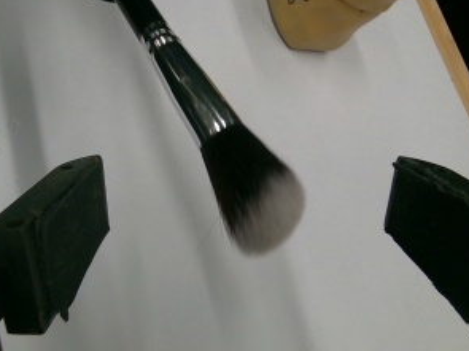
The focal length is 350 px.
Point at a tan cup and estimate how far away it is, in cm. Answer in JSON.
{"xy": [325, 2], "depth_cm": 23.6}
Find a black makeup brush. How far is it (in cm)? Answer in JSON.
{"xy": [255, 181], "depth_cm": 9.9}
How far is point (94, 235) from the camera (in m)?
0.087
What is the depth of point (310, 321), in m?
0.214
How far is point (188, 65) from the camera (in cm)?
11.1
